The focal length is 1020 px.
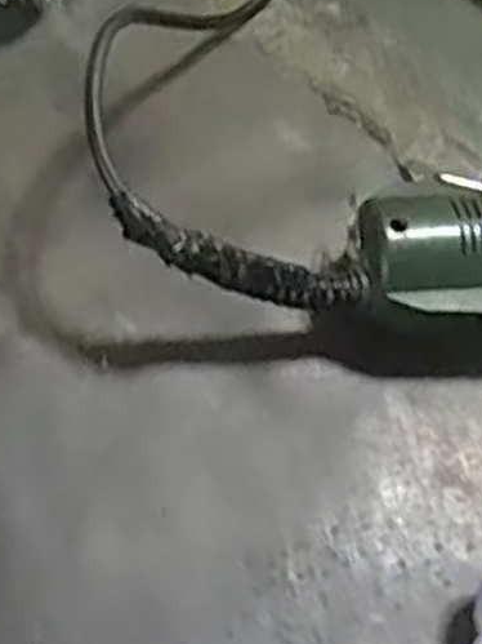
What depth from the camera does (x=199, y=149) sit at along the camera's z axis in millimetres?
390

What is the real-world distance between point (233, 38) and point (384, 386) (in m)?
0.159

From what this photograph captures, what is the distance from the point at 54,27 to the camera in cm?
41.0

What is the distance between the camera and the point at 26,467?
32.4cm

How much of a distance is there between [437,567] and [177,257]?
4.96 inches

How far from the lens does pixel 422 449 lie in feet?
1.106

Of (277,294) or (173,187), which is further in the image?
(173,187)

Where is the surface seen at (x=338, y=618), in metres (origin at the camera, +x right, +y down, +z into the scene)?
(0.030, 0.091, 0.310)

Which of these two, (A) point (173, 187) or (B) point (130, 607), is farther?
(A) point (173, 187)

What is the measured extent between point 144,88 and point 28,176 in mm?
62

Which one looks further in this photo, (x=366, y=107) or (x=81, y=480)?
(x=366, y=107)

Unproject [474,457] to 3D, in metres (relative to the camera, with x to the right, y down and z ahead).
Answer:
(0.077, 0.045, 0.337)

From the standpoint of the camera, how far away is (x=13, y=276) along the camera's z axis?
14.04 inches

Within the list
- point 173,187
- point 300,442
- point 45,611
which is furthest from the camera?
point 173,187

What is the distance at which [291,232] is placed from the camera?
1.219ft

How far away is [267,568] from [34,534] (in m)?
0.074

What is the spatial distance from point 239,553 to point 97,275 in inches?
4.31

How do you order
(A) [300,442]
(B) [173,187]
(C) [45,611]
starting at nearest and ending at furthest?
(C) [45,611], (A) [300,442], (B) [173,187]

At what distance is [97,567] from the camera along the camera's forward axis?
0.311m

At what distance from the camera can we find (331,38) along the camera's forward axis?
420mm

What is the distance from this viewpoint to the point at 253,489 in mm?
327

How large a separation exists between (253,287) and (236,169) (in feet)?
0.254

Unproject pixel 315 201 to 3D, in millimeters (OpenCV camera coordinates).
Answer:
(27, -43, 378)
